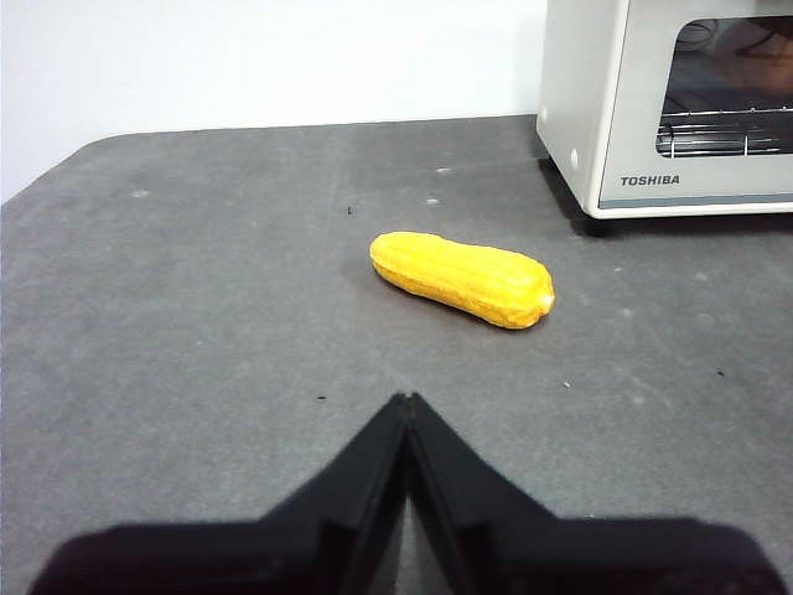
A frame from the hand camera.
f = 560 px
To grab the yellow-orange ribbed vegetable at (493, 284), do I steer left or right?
right
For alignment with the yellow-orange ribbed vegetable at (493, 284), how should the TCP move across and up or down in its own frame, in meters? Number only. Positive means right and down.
[0.051, 0.037]
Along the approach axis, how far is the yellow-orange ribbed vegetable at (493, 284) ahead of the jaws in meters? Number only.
0.207
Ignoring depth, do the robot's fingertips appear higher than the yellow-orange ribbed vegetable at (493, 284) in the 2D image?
no
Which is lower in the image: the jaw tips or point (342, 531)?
point (342, 531)
